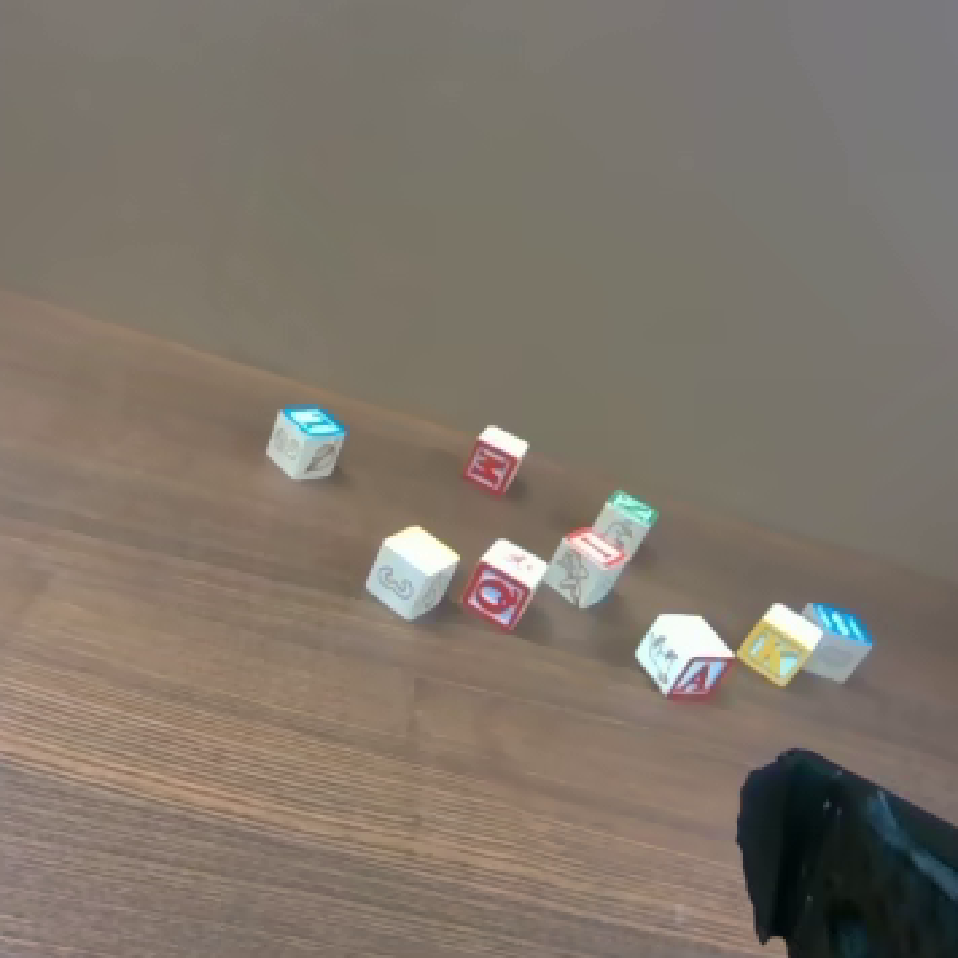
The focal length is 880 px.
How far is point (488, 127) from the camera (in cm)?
54.5
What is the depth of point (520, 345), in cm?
61.3
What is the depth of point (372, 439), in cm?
58.5
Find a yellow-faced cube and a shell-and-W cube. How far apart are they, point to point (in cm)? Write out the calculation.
Yellow-faced cube: at (776, 647), depth ≈ 47.8 cm
Shell-and-W cube: at (305, 445), depth ≈ 49.6 cm
Difference across the image ≈ 28.3 cm
Depth difference = 49.6 - 47.8 = 1.8 cm
Total distance = √(difference across the image² + depth difference²) = √(28.3² + 1.8²) = 28.4 cm
